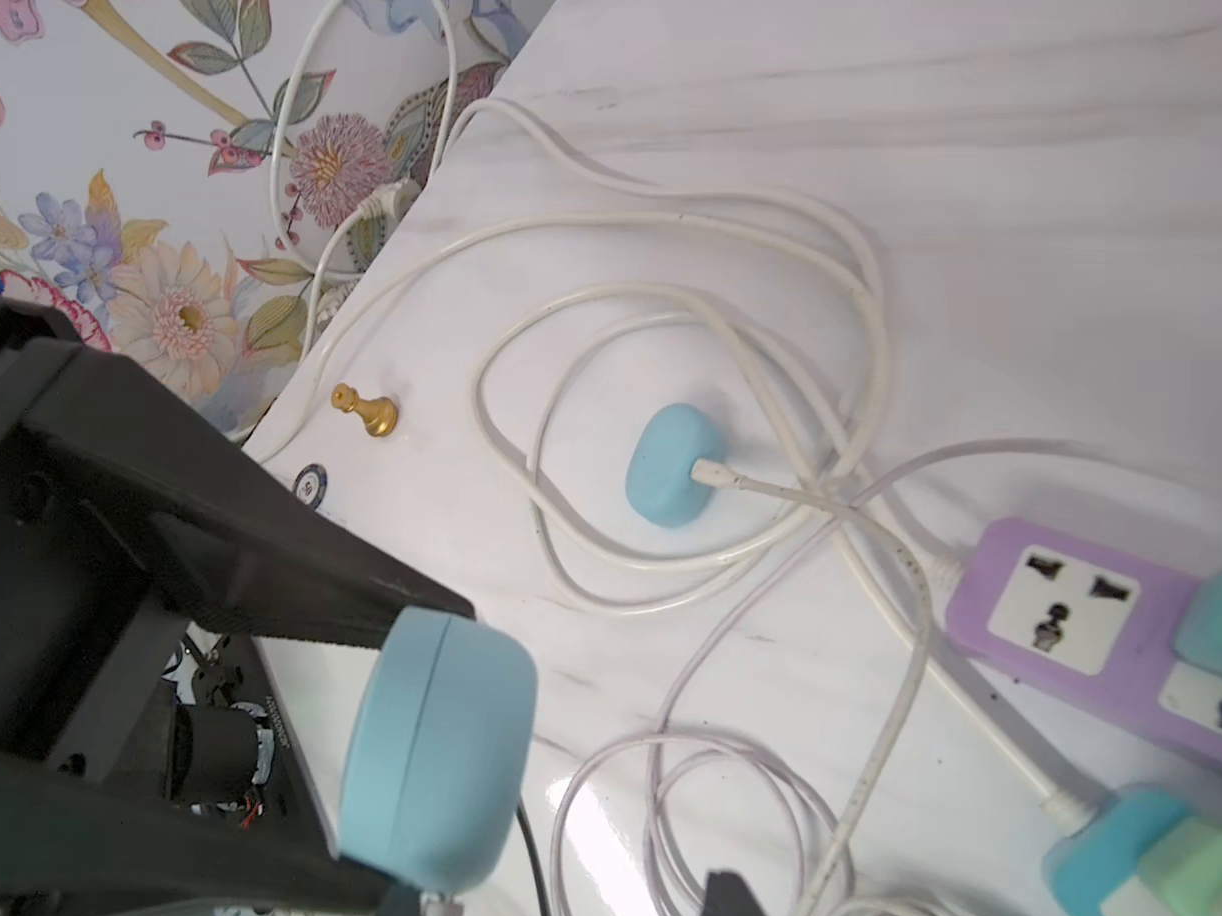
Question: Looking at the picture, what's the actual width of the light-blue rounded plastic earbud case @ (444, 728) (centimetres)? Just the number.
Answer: 2.4

